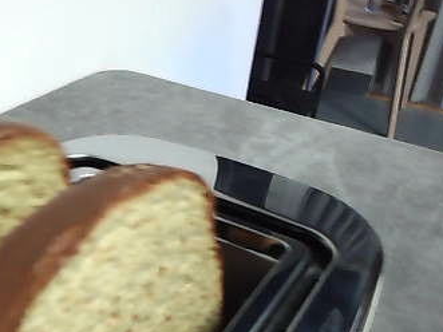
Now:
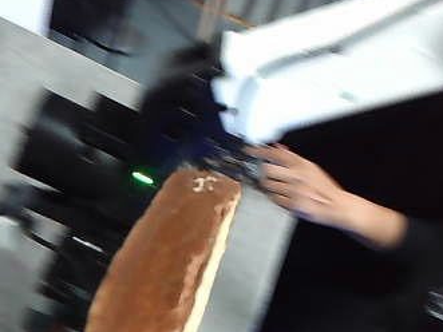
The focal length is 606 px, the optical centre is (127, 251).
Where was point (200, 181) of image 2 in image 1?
moved
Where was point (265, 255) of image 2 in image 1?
out of view
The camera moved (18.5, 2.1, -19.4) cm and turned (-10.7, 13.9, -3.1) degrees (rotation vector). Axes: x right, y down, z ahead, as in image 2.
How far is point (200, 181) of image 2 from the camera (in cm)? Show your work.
In image 1: it moved, so can't triangulate
Estimated depth ≈ 12.7 cm
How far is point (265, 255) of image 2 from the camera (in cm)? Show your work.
In image 1: out of view, so can't triangulate
Estimated depth ≈ 75.6 cm
